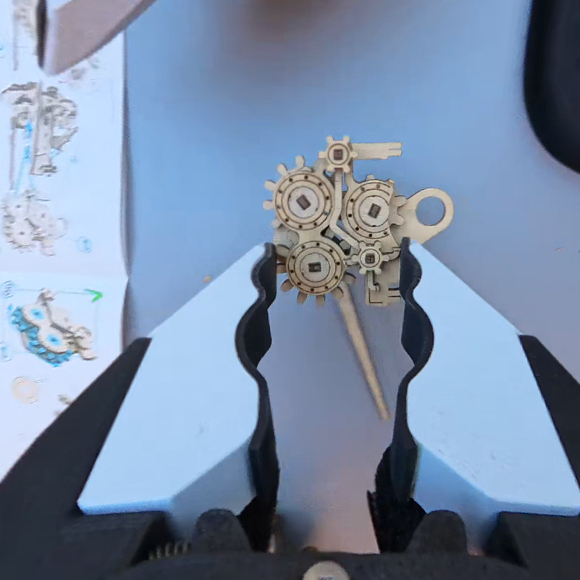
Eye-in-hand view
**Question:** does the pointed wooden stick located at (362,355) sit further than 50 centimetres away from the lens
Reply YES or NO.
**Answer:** NO

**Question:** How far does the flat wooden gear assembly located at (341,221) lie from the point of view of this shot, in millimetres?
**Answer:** 144 millimetres

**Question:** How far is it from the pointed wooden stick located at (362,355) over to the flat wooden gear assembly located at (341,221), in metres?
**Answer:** 0.08 metres

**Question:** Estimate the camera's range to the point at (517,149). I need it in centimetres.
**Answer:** 18 centimetres

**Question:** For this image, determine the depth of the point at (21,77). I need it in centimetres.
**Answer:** 22 centimetres

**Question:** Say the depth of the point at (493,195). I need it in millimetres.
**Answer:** 182 millimetres

